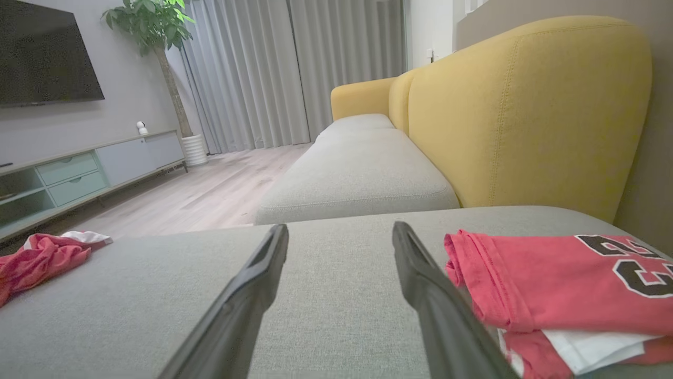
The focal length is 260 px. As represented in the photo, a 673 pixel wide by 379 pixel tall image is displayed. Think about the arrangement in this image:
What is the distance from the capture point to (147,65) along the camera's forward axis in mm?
2897

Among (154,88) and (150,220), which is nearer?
(150,220)

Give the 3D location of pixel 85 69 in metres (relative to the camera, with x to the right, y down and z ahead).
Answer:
(-2.175, -1.227, 2.129)

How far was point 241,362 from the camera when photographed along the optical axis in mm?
64

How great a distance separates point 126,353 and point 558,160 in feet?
2.41

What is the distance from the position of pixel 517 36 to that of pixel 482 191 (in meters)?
0.31

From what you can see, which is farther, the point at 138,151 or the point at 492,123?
the point at 138,151

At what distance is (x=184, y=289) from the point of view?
32.9 cm

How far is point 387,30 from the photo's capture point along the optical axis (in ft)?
10.50

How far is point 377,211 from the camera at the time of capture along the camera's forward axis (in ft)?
2.14

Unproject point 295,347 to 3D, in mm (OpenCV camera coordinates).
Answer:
(-37, 123, 231)

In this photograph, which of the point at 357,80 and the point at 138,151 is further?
the point at 357,80

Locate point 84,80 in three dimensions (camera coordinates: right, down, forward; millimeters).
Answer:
(-2171, -1120, 2122)

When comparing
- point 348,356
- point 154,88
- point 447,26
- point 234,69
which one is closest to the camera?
point 348,356

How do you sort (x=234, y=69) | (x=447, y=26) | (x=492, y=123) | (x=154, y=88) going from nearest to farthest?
(x=492, y=123)
(x=447, y=26)
(x=154, y=88)
(x=234, y=69)

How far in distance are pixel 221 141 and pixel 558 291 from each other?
4391mm

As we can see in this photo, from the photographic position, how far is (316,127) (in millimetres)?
3764

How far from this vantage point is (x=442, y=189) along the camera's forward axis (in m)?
0.67

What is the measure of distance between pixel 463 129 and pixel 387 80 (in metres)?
2.34

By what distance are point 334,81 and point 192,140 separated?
1.98 meters

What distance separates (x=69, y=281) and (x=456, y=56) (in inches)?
42.40

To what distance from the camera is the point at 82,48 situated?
2.10 m

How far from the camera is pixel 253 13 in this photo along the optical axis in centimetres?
322.9
